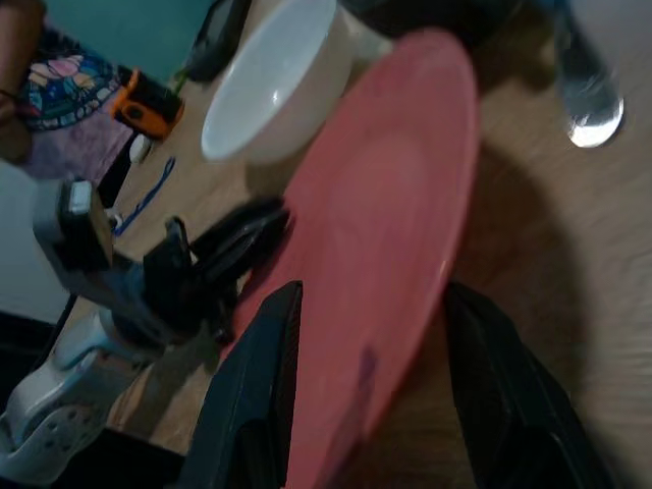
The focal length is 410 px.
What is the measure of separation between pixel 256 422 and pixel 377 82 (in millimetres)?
173

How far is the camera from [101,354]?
0.852 feet

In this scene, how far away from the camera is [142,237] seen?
560 mm

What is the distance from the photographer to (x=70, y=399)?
0.264 metres

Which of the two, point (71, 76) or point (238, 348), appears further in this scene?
point (71, 76)

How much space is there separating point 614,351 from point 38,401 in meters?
0.310

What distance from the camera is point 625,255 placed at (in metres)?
0.126

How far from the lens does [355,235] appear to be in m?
0.188

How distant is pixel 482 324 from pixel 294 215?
0.546 ft

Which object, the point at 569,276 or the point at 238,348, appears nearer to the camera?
the point at 238,348

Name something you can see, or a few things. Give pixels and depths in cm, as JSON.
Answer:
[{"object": "spoon", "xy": [588, 97], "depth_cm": 15.5}]

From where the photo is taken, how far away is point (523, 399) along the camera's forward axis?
2.69 inches

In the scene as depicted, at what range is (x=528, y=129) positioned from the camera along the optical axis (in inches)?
6.81

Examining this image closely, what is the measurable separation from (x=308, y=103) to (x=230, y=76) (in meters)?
0.126

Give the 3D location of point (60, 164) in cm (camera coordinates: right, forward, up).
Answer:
(-54.0, 82.3, 14.8)

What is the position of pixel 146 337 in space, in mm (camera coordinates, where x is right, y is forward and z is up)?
(-115, 258, -63)

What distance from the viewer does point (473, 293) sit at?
0.095 metres

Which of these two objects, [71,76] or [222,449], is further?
[71,76]
